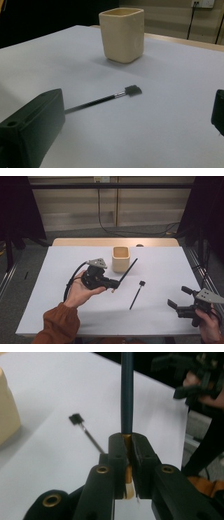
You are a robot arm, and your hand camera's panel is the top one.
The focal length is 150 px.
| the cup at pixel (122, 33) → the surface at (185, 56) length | 0.170 m |
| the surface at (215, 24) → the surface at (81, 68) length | 1.363 m |
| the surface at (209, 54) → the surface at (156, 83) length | 0.185 m |
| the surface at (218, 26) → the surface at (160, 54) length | 1.210 m |
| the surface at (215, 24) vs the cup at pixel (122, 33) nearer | the cup at pixel (122, 33) |
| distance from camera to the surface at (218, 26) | 1.217 m |
